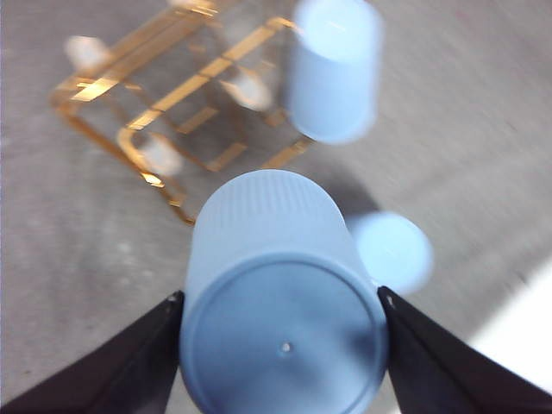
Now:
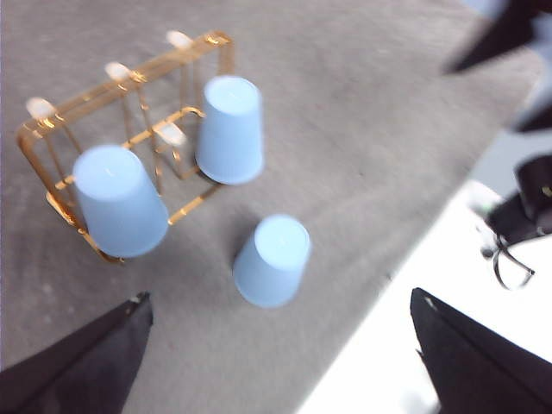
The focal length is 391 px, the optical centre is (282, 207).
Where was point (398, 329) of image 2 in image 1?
[524, 347]
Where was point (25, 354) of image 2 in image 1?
[103, 315]
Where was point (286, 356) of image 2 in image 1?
hidden
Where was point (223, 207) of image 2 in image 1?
[317, 165]
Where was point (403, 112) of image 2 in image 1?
out of view
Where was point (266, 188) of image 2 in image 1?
[373, 142]
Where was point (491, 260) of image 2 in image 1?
out of view
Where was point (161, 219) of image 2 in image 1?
hidden
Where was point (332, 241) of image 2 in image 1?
[454, 221]
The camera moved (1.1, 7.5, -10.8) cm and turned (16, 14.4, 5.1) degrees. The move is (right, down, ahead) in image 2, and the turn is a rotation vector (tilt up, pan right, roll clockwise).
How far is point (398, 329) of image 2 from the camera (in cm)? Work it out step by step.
Same point in image 1: (524, 347)
Lens distortion: small
With the camera's turn undone = (524, 347) rotated by (-16, -14.4, -5.1) degrees = (442, 440)
Disparity in y = 440 - 329 = 111 px
Pixels from centre = 440 - 207 = 233 px
Depth = (focal length * move down - pixels from centre * move ahead) / disparity = (391 * 7.5 - 233 * (-10.8)) / 111 = (2932.5 - (-2516.4)) / 111 = 5448.9 / 111 = 49.1 cm
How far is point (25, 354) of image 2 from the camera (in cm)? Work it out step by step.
Same point in image 1: (103, 315)
Lens distortion: small
With the camera's turn undone = (103, 315) rotated by (-16, -14.4, -5.1) degrees = (-57, 509)
Disparity in y = 509 - 354 = 155 px
Pixels from centre = 509 - 207 = 302 px
Depth = (focal length * move down - pixels from centre * move ahead) / disparity = (391 * 7.5 - 302 * (-10.8)) / 155 = (2932.5 - (-3261.6)) / 155 = 6194.1 / 155 = 40.0 cm
